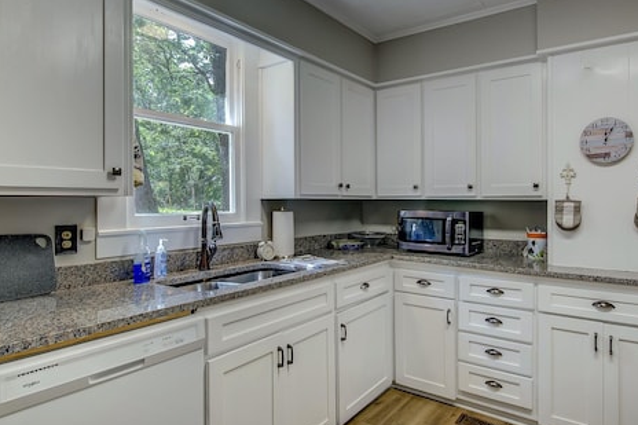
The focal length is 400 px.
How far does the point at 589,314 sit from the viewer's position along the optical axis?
211 cm

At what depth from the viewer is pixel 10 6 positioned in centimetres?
142

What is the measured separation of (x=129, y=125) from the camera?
1.77 metres

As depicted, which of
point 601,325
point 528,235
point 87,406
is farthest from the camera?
point 528,235

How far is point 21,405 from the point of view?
3.84 ft

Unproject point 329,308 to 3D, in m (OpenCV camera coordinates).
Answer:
(0.07, 0.53, 2.27)

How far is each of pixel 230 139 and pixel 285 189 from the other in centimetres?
48

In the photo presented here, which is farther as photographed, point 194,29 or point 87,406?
point 194,29

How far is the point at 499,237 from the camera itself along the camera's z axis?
2951mm

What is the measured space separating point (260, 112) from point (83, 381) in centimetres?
191

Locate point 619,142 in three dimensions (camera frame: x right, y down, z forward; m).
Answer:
(1.72, -0.40, 2.18)

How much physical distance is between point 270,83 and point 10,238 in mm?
1646

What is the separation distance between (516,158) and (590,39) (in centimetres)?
82

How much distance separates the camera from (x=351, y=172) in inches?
121

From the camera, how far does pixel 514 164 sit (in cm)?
266

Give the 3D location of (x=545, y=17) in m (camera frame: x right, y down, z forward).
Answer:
(1.44, -1.24, 2.43)

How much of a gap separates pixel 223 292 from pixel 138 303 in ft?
1.06

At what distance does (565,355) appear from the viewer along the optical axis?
2.19 metres

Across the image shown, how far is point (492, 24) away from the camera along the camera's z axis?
8.97ft

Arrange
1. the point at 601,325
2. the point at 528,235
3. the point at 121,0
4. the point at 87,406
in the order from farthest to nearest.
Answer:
the point at 528,235, the point at 601,325, the point at 121,0, the point at 87,406

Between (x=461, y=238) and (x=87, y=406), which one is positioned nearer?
(x=87, y=406)

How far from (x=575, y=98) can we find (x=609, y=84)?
0.18 m
